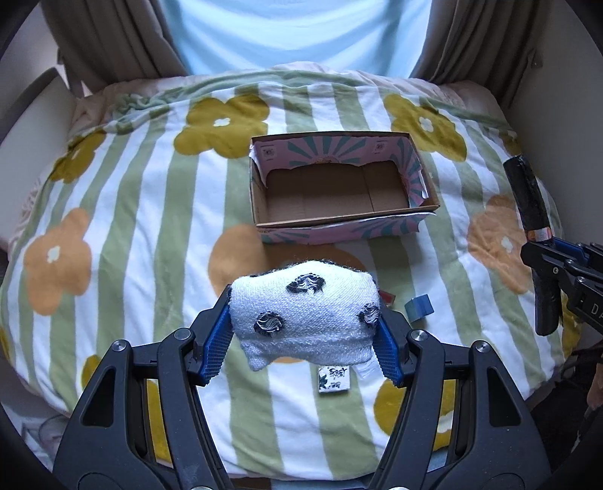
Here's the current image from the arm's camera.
> Which is farther out, the spot at 416,178 or the spot at 450,120? Answer in JSON.
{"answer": "spot at 450,120"}
> Which is farther out, the spot at 325,190 or the spot at 211,319? Answer in JSON.
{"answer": "spot at 325,190"}
> Which is farther out, the spot at 204,170 or the spot at 434,276? Answer in JSON.
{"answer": "spot at 204,170"}
> Is the camera more than 1100 mm away from the spot at 465,231? Answer in JSON.
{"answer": false}
